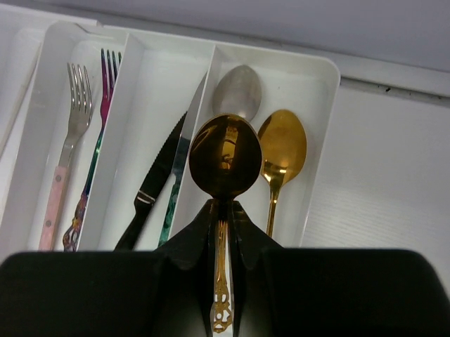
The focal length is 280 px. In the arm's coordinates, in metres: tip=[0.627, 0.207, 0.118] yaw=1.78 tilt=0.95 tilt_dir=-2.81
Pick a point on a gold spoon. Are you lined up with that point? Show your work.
Gold spoon: pixel (282, 135)
Going straight down, the gripper lands at: (222, 206)
Offset right in the picture ≈ 0.035 m
Offset up in the picture ≈ 0.054 m
Picture right, in the arm's axes = (cos(yaw), sin(yaw)) = (cos(1.78), sin(1.78)) = (-0.208, 0.978)
Picture up, in the arm's axes = (-sin(yaw), cos(yaw)) = (-0.978, -0.208)
Move = offset right * picture right + offset up * picture up = 0.035 * (-0.208, 0.978) + 0.054 * (-0.978, -0.208) = (-0.060, 0.023) m
Goal = tip + move = (0.627, 0.207) + (-0.060, 0.023) = (0.567, 0.230) m
Distance to move = sqrt((-0.060)^2 + 0.023^2) = 0.064 m
Lined up (within 0.02 m)? 0.064 >= 0.02, so no
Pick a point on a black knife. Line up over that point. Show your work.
Black knife: pixel (157, 177)
Going straight down, the gripper lands at: (222, 206)
Offset right in the picture ≈ -0.079 m
Offset up in the picture ≈ 0.021 m
Picture right, in the arm's axes = (cos(yaw), sin(yaw)) = (cos(1.78), sin(1.78)) = (-0.208, 0.978)
Picture up, in the arm's axes = (-sin(yaw), cos(yaw)) = (-0.978, -0.208)
Move = offset right * picture right + offset up * picture up = -0.079 * (-0.208, 0.978) + 0.021 * (-0.978, -0.208) = (-0.004, -0.082) m
Goal = tip + move = (0.627, 0.207) + (-0.004, -0.082) = (0.623, 0.125) m
Distance to move = sqrt((-0.004)^2 + (-0.082)^2) = 0.082 m
Lined up already (within 0.02 m)? 0.082 >= 0.02, so no
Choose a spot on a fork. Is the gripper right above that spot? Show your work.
Fork: pixel (80, 117)
Going straight down, the gripper lands at: (222, 206)
Offset right in the picture ≈ -0.161 m
Offset up in the picture ≈ 0.082 m
Picture right, in the arm's axes = (cos(yaw), sin(yaw)) = (cos(1.78), sin(1.78)) = (-0.208, 0.978)
Picture up, in the arm's axes = (-sin(yaw), cos(yaw)) = (-0.978, -0.208)
Move = offset right * picture right + offset up * picture up = -0.161 * (-0.208, 0.978) + 0.082 * (-0.978, -0.208) = (-0.047, -0.175) m
Goal = tip + move = (0.627, 0.207) + (-0.047, -0.175) = (0.580, 0.032) m
Distance to move = sqrt((-0.047)^2 + (-0.175)^2) = 0.181 m
Lined up (within 0.02 m)? 0.181 >= 0.02, so no
